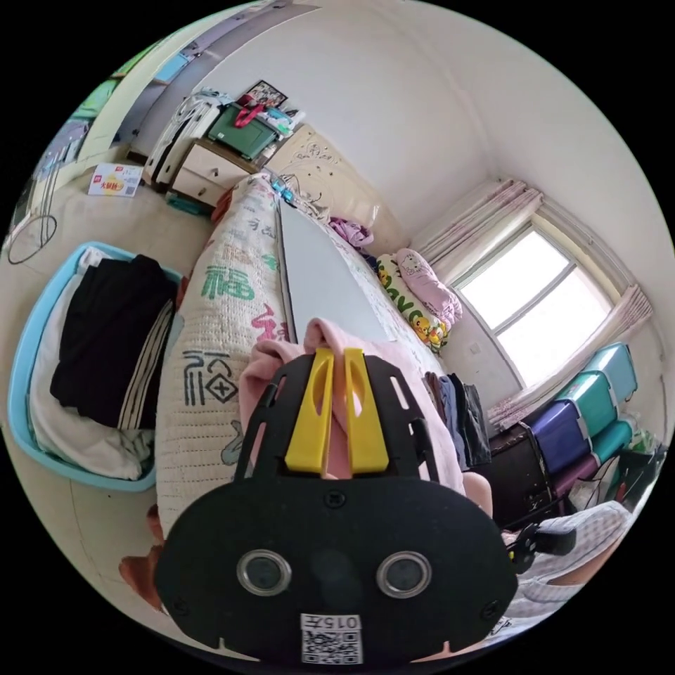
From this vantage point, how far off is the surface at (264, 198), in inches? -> 34.6 inches
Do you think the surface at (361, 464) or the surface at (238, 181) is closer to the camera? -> the surface at (361, 464)
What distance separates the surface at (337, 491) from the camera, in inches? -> 1.9 inches
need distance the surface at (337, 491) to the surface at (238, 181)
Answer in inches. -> 70.2 inches
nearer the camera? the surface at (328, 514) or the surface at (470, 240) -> the surface at (328, 514)
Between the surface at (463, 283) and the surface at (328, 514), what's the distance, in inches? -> 114.4 inches
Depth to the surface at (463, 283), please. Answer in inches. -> 90.0 inches
